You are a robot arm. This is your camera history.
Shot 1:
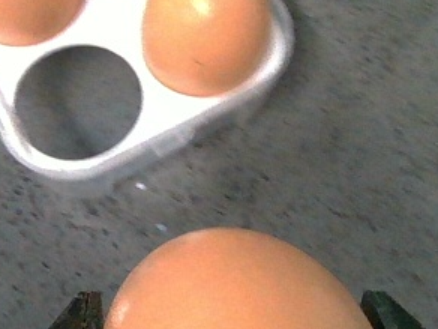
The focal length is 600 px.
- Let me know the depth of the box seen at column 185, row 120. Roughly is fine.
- 19cm
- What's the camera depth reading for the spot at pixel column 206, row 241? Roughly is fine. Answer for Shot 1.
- 9cm
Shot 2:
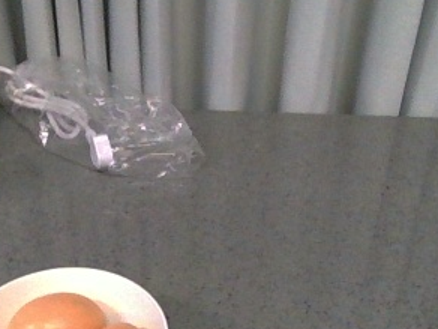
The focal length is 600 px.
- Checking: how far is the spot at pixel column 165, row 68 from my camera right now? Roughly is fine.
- 72cm
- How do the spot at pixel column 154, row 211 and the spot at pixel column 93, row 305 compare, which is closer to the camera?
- the spot at pixel column 93, row 305
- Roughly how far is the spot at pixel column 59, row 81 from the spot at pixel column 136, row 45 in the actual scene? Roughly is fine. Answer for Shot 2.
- 10cm
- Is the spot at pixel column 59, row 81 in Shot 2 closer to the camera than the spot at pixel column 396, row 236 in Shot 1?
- no
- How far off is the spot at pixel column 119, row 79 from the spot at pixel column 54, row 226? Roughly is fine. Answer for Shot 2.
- 25cm
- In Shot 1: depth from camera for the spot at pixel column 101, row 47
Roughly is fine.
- 20cm
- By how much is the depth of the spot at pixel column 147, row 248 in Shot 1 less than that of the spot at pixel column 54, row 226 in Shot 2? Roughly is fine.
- 29cm
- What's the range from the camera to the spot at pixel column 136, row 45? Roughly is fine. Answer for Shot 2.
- 70cm
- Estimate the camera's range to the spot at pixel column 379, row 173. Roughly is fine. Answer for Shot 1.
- 22cm
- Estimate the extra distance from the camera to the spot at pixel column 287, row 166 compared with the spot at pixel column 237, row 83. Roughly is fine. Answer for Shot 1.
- 3cm
